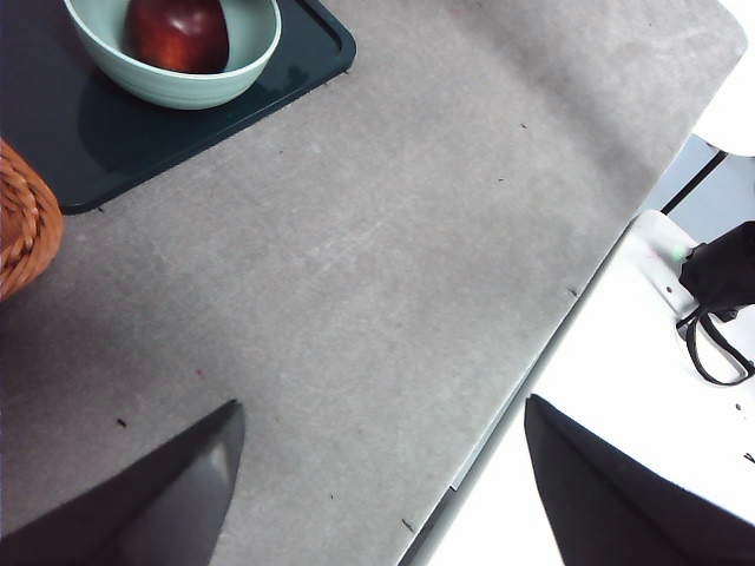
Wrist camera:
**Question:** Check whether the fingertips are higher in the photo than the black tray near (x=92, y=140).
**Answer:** No

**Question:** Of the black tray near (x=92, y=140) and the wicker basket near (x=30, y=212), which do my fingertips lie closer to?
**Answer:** The wicker basket

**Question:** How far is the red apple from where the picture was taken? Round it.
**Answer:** About 31 cm

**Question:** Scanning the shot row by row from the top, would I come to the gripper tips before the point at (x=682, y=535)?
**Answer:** Yes

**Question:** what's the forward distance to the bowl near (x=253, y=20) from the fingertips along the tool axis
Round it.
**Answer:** About 29 cm

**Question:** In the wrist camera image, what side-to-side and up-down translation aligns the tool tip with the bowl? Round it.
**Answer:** Left 9 cm, up 11 cm

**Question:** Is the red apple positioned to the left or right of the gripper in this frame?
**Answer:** Left

